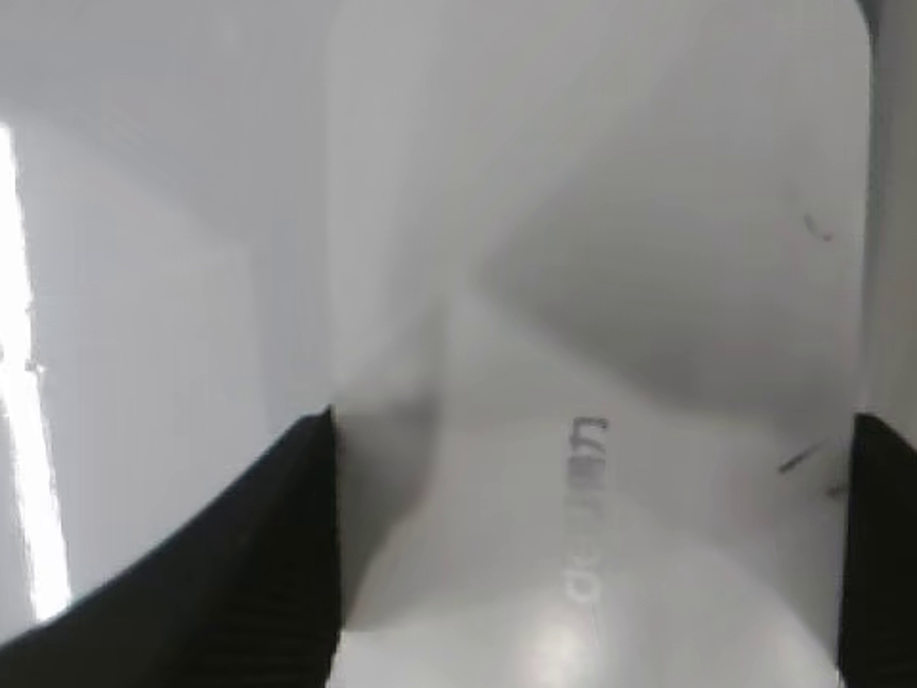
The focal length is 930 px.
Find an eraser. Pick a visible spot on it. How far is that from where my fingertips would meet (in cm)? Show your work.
Where the fingertips would meet: pixel (585, 472), depth ≈ 12.1 cm
Eraser: pixel (595, 331), depth ≈ 10.7 cm
Forward = object depth - fingertip depth = 10.7 - 12.1 = -1.4 cm
Right of the fingertips ≈ 0.1 cm
Down from the fingertips ≈ -1.9 cm
Straight-line distance = √(forward² + right² + down²) = √((-1.4)² + 0.1² + (-1.9)²) = 2.4 cm
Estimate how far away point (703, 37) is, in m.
0.101
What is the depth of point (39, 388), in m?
0.163
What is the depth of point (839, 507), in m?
0.106
